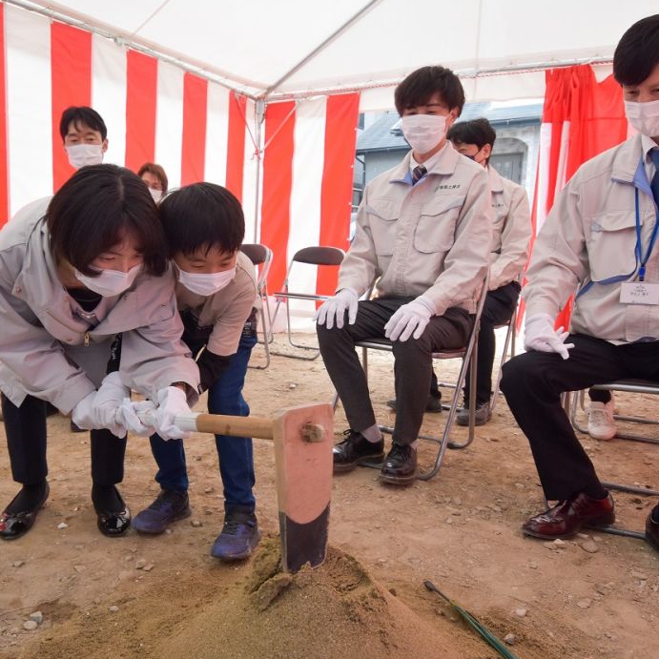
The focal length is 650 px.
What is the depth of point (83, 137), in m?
3.279
